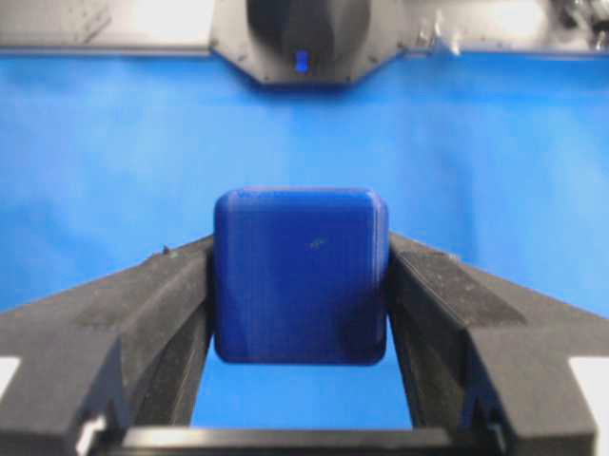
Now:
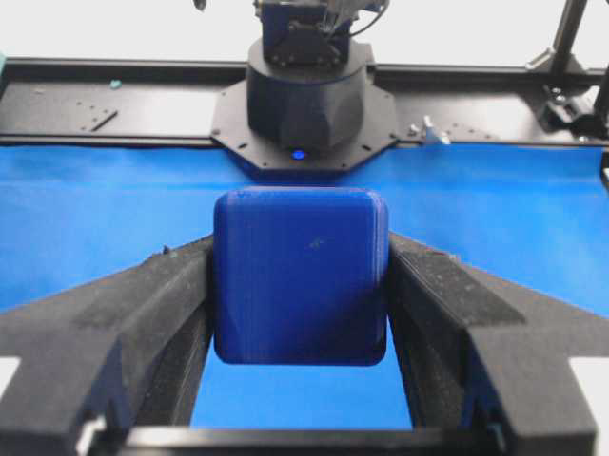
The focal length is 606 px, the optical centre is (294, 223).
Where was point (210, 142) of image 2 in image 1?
[209, 53]
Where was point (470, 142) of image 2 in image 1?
[481, 52]
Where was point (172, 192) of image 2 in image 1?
[171, 107]
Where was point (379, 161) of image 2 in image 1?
[385, 72]
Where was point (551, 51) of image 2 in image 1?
out of view
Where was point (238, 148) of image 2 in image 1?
[238, 61]
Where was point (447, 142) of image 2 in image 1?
[457, 52]
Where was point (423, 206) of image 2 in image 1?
[430, 121]
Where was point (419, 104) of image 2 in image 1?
[428, 4]
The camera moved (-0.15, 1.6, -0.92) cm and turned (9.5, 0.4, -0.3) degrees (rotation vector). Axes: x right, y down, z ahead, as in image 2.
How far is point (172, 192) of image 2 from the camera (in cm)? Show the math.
Match in image 1: (171, 107)
Lens distortion: small
Corrected for the turn = (171, 107) rotated by (-9.5, -0.4, 0.3) degrees = (169, 208)
Parallax in y = 208 - 192 = 16 px
Pixels from centre = 208 - 223 = -15 px
Depth = (focal length * move down - pixels from centre * move ahead) / parallax = (606 * 1.6 - (-15) * (-0.92)) / 16 = (969.6 - 13.8) / 16 = 955.8 / 16 = 59.7 cm
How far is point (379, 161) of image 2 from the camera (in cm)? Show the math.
Match in image 1: (385, 72)
Lens distortion: small
Corrected for the turn = (385, 72) rotated by (-9.5, -0.4, 0.3) degrees = (379, 176)
Parallax in y = 176 - 161 = 15 px
Pixels from centre = 176 - 223 = -47 px
Depth = (focal length * move down - pixels from centre * move ahead) / parallax = (606 * 1.6 - (-47) * (-0.92)) / 15 = (969.6 - 43.24) / 15 = 926.36 / 15 = 61.8 cm
